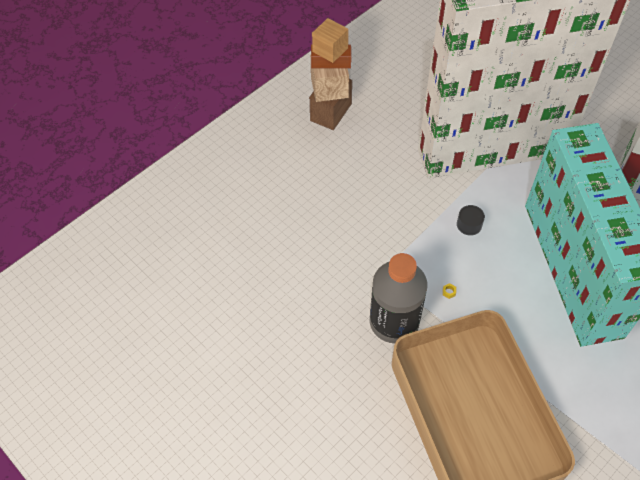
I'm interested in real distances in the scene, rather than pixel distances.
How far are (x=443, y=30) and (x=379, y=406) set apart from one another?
436mm

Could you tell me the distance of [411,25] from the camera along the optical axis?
4.101 feet

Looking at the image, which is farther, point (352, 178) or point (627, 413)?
point (352, 178)

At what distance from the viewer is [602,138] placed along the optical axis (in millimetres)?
920

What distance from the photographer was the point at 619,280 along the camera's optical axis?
821mm

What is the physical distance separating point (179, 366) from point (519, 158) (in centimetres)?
53.5

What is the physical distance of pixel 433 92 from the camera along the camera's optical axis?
98.3cm

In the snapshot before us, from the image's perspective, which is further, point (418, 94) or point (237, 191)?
point (418, 94)

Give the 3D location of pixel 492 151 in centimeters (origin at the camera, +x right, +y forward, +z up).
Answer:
(23.2, 106.5, 11.9)

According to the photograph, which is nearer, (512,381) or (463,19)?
(463,19)

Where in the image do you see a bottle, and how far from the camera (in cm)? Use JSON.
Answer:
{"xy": [397, 298], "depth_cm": 87.5}

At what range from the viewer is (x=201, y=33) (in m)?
2.14

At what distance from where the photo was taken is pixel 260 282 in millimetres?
1007

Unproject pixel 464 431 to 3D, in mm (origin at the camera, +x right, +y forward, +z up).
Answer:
(163, 897, -217)

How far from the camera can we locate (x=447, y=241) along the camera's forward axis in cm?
103.5

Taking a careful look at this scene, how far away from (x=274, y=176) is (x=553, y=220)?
37.6cm

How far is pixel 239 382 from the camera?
0.94 metres

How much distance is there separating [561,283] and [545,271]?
0.116 ft

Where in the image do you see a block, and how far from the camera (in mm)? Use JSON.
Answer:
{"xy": [330, 40], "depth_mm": 1019}
